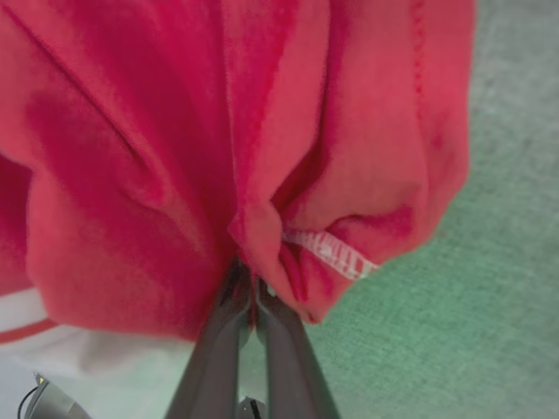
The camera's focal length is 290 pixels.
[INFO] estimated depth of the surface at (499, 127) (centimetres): 6.8
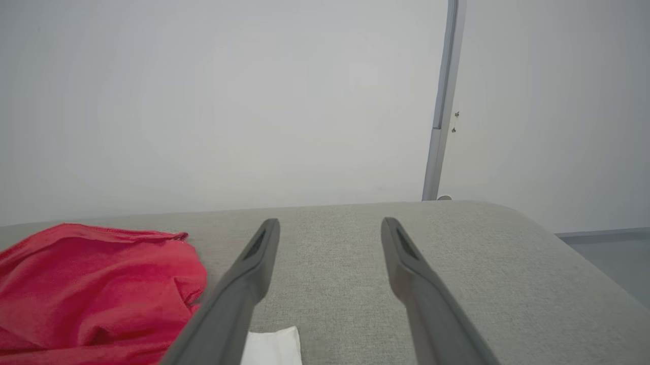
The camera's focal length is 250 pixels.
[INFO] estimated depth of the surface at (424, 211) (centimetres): 43.4
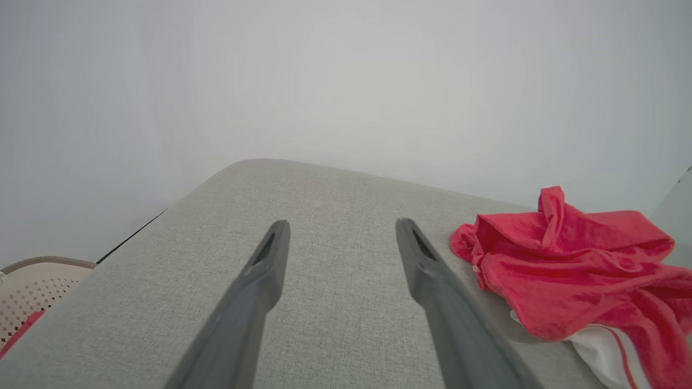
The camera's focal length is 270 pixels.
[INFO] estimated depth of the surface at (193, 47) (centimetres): 57.9
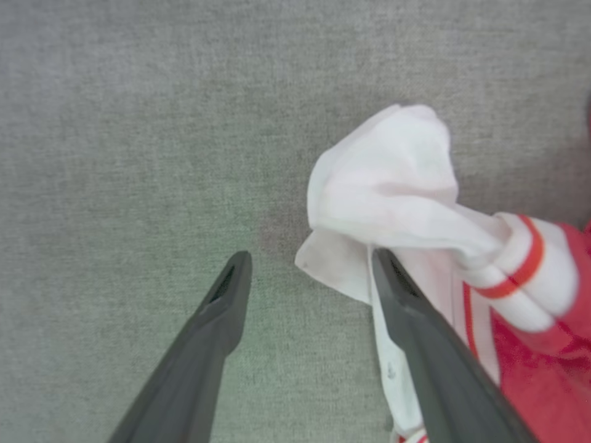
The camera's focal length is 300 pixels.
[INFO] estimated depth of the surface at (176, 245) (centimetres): 12.3
